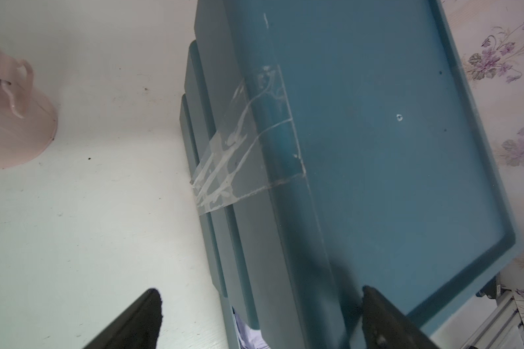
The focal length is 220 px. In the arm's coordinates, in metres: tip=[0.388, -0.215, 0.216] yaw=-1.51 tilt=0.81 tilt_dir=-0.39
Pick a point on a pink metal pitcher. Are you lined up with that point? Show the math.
Pink metal pitcher: at (4, 116)
Spot straight below the gripper: (196, 256)
Offset right in the picture: about -0.166 m
Offset up in the picture: about 0.110 m
Picture right, in the arm's axes = (cos(yaw), sin(yaw)) = (cos(-1.51), sin(-1.51)) = (0.061, -0.998)
Picture up, in the arm's axes = (-sin(yaw), cos(yaw)) = (0.998, 0.061)
Move = offset right * picture right + offset up * picture up = -0.166 * (0.061, -0.998) + 0.110 * (0.998, 0.061) = (0.100, 0.172) m
New position = tip + move = (0.388, -0.215) + (0.100, 0.172) = (0.488, -0.043) m
Length of the move = sqrt(0.100^2 + 0.172^2) = 0.199 m
Lined up (within 0.02 m)? 0.199 >= 0.02, so no
